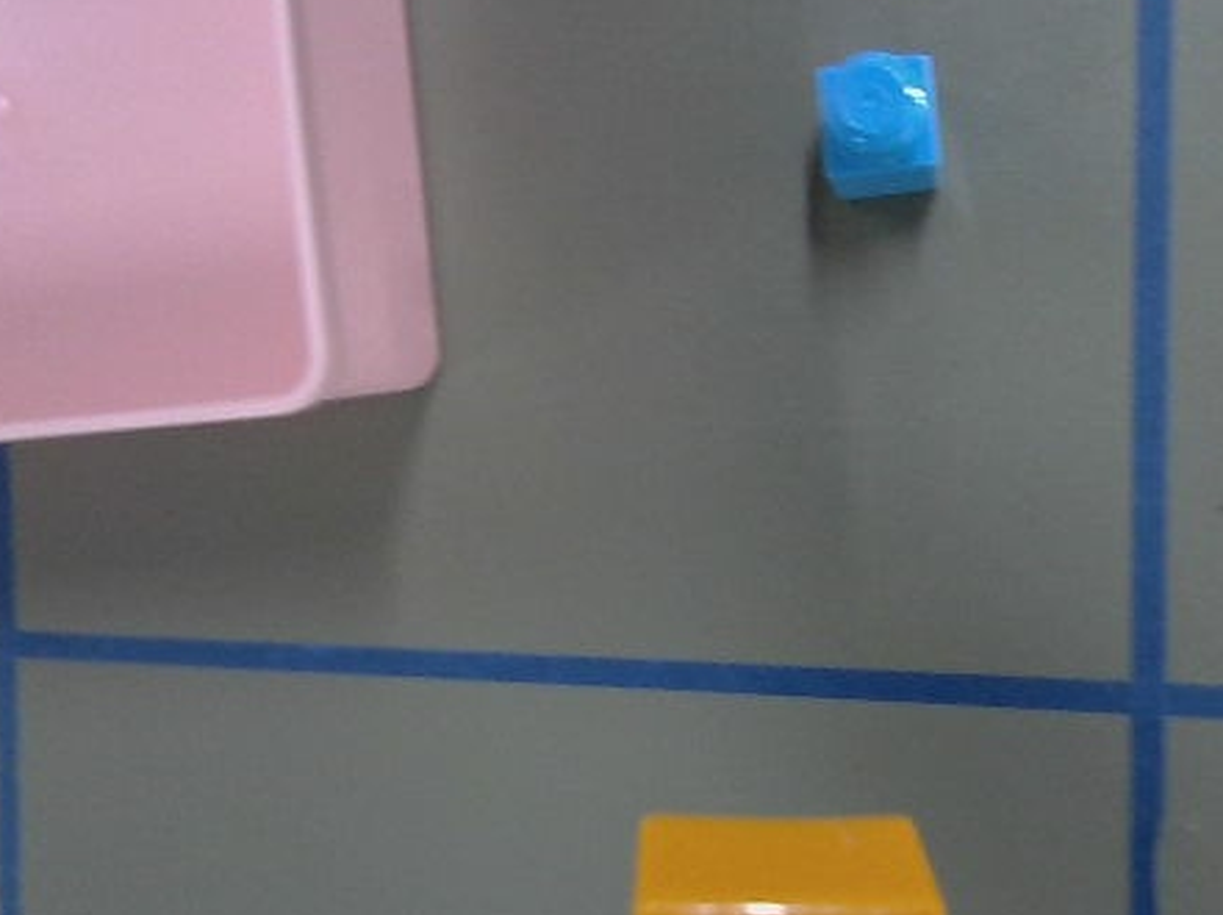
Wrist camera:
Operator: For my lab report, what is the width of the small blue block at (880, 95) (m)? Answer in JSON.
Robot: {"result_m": 0.03}
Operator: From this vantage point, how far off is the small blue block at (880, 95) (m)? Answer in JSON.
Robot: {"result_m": 0.34}
